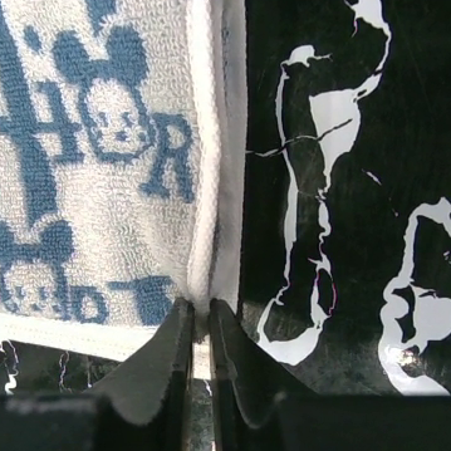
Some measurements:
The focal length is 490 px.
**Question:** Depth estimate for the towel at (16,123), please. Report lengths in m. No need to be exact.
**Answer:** Its depth is about 0.15 m.

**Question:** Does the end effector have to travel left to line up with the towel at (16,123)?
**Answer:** yes

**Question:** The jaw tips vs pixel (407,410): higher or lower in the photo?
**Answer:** The jaw tips are higher in the photo.

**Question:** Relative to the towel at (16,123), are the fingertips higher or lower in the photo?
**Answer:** In the photo, the fingertips appear lower than the towel at (16,123).

